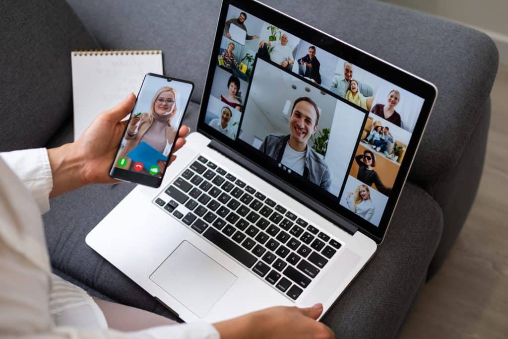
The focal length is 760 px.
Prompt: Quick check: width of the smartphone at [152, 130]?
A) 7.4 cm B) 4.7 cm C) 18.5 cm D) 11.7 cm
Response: A) 7.4 cm

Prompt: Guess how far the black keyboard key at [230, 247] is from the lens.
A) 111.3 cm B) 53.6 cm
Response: A) 111.3 cm

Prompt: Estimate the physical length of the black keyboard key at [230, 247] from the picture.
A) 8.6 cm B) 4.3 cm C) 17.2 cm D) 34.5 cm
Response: A) 8.6 cm

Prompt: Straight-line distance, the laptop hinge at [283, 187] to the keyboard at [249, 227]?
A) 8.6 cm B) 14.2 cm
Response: A) 8.6 cm

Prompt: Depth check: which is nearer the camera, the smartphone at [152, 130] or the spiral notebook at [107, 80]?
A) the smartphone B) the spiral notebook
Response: A) the smartphone

